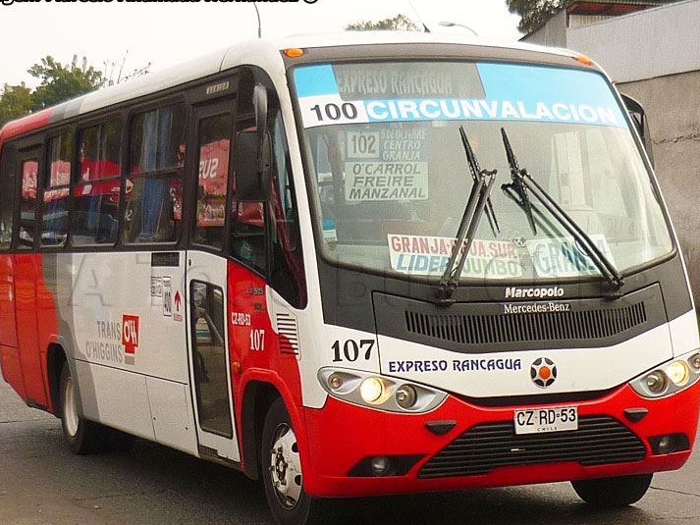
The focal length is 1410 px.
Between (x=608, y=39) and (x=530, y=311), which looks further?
(x=608, y=39)

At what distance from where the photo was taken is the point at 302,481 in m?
7.02

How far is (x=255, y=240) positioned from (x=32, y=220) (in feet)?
16.9

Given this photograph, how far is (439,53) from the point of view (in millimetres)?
7583

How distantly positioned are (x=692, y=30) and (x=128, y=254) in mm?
17581

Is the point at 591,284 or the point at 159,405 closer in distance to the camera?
the point at 591,284

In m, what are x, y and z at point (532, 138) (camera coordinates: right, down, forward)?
(0.97, -0.66, 7.45)

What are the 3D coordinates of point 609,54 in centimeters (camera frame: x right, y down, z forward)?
(507, -407, 2751)

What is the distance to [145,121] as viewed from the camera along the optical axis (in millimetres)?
9537

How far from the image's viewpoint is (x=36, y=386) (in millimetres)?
12015

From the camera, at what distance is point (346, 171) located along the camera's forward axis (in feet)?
23.4

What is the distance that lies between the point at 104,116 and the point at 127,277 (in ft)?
4.81

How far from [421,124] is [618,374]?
5.35 feet

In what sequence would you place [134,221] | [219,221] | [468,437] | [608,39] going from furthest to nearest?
1. [608,39]
2. [134,221]
3. [219,221]
4. [468,437]

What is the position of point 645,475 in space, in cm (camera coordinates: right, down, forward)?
(163, 117, 772)

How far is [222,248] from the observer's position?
26.2 ft

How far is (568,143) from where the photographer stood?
7.59 meters

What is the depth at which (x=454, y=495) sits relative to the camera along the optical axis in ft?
28.3

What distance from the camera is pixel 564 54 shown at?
8.03m

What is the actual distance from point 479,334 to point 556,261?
592 millimetres

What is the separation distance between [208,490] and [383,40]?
3304mm

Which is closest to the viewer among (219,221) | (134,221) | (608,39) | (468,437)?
(468,437)
